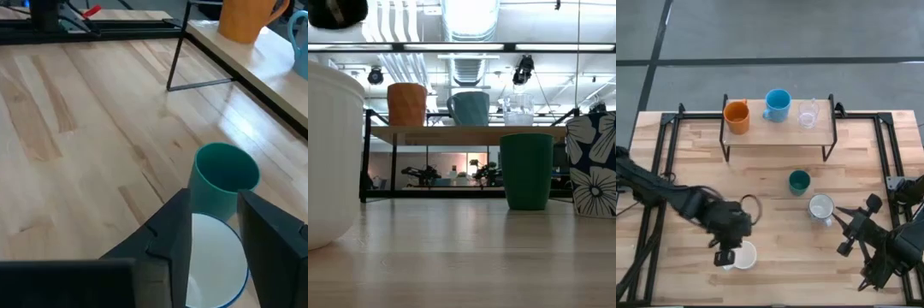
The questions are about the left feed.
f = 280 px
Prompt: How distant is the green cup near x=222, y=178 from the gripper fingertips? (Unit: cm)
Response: I'd put it at 26.4 cm.

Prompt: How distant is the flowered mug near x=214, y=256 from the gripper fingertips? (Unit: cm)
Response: I'd put it at 14.7 cm.

